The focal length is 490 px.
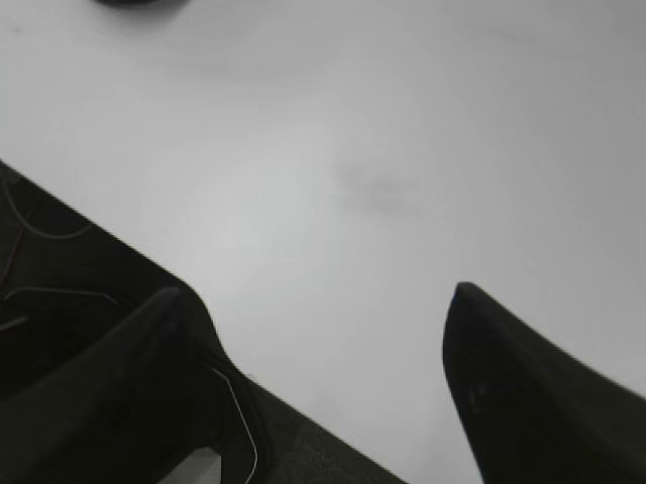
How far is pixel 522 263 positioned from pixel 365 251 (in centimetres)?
9.4

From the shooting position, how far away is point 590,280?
29.7cm

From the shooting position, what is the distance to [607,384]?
79mm

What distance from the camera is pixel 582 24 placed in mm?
338

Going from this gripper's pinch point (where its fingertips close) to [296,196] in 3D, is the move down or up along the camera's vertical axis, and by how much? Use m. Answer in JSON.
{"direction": "up", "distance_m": 0.042}

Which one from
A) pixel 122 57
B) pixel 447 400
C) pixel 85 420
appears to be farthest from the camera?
pixel 122 57

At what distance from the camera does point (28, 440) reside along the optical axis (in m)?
0.064

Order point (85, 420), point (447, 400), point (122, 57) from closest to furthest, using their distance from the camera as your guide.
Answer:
1. point (85, 420)
2. point (447, 400)
3. point (122, 57)

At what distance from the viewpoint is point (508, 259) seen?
0.299 metres

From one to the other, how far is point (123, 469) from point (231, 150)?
9.62 inches

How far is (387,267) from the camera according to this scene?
0.295 m

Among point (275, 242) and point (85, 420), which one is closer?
point (85, 420)

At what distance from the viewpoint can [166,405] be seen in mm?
105

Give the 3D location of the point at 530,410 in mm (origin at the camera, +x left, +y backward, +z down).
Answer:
(-33, -81, 30)

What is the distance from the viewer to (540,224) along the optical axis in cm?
30.4

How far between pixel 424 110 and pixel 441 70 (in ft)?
0.103

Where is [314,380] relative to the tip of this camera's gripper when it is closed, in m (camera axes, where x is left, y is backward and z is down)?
(0.005, -0.158, 0.063)

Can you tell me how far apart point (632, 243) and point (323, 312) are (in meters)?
0.192

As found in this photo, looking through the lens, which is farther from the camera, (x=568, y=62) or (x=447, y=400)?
(x=568, y=62)

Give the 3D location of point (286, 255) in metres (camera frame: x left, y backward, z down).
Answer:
(0.023, -0.296, 0.019)

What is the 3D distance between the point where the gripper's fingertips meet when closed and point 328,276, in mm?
172

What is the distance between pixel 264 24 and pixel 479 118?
6.09 inches

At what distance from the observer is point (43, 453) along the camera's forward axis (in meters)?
0.061

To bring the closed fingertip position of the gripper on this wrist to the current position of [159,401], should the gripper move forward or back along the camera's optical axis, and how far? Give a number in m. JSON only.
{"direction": "back", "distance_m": 0.020}

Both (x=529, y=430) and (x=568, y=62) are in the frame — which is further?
(x=568, y=62)

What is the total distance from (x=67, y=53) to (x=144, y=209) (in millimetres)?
120

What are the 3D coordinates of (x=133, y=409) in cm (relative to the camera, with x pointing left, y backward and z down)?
(3.4, -8.8, 3.3)
